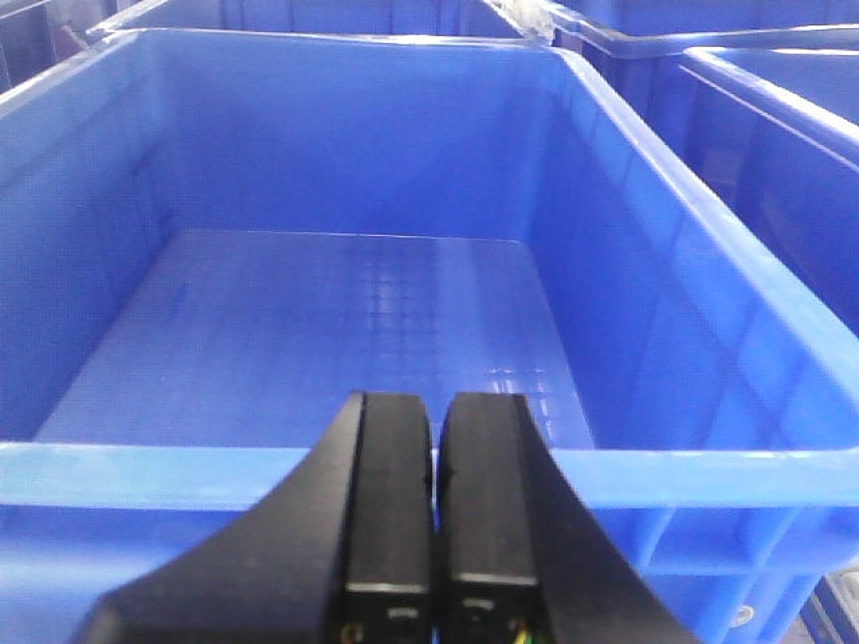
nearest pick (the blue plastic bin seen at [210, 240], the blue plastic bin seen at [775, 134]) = the blue plastic bin seen at [775, 134]
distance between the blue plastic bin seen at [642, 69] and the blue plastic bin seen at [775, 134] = 190 millimeters
